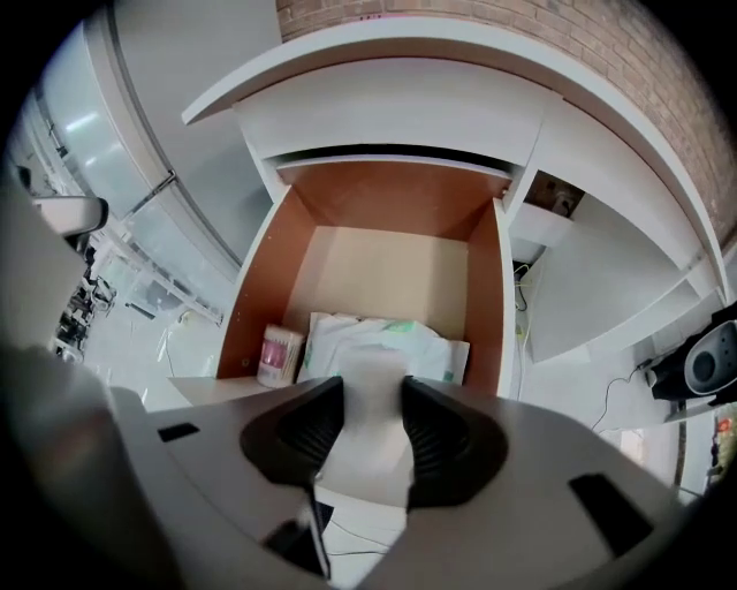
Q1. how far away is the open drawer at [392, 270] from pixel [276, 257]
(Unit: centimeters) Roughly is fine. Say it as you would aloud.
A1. seventeen centimetres

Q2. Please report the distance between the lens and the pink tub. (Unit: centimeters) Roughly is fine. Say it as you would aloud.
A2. twenty centimetres

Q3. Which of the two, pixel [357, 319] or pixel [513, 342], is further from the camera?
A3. pixel [357, 319]

